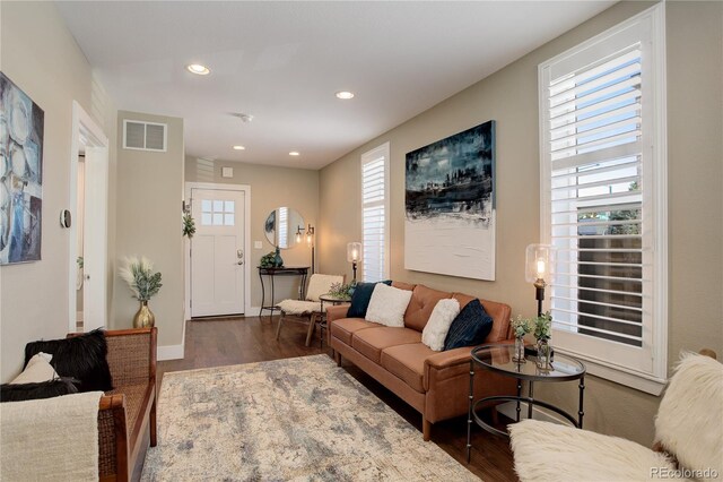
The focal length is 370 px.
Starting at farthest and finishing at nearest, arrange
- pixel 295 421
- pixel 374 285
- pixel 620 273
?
1. pixel 374 285
2. pixel 295 421
3. pixel 620 273

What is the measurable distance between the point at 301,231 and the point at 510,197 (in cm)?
454

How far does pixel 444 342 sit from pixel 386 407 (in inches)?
27.0

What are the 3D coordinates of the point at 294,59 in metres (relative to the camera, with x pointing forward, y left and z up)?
(2.74, 0.49, 1.33)

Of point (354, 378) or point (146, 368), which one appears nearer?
point (146, 368)

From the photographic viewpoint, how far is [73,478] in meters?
1.17

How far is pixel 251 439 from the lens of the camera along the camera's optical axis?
2.40 meters

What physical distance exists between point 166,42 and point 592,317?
3.23 metres

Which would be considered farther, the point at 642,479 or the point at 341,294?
the point at 341,294

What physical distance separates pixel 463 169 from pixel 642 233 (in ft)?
4.99

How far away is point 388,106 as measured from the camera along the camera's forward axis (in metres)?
3.69

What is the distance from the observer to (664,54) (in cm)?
187

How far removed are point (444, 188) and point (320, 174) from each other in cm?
382

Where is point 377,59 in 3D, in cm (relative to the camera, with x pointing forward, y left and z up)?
(272, -12, 132)

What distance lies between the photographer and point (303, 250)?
6.82m

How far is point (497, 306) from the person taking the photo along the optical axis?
2758 millimetres

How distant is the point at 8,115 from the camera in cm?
155

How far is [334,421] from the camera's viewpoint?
265cm

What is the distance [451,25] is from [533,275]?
1.62m

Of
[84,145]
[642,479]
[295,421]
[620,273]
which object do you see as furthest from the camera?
[84,145]

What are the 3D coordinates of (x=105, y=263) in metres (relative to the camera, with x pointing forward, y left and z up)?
(3.33, 2.28, -0.20)

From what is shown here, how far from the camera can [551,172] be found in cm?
246

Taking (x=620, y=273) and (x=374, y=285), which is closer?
(x=620, y=273)
